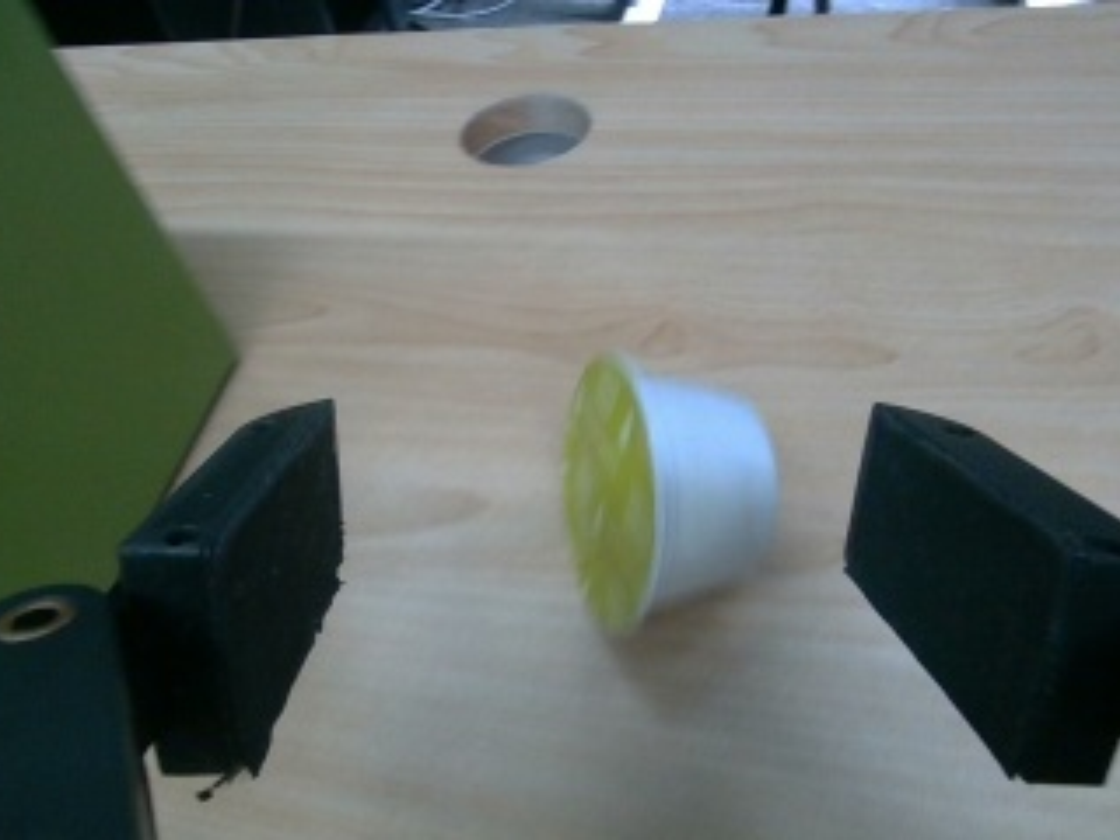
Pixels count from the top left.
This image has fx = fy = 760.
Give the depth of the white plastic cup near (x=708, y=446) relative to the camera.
5.4 in.
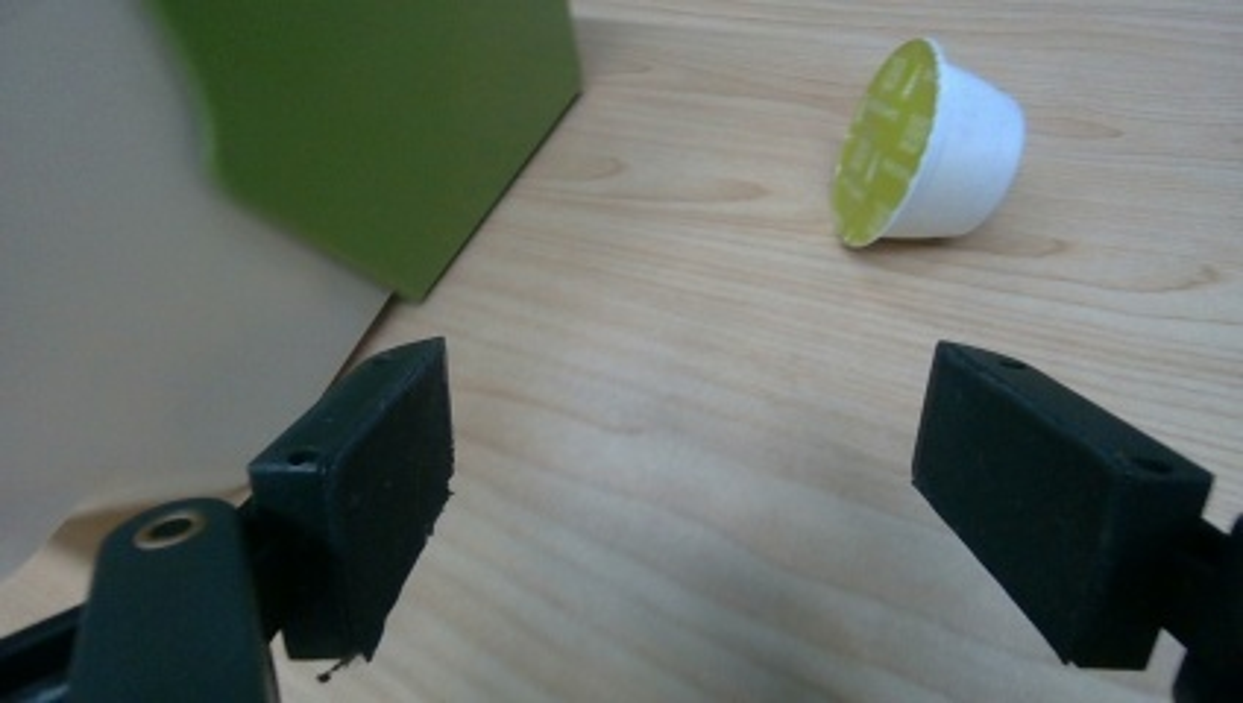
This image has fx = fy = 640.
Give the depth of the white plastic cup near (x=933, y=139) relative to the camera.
5.8 in.
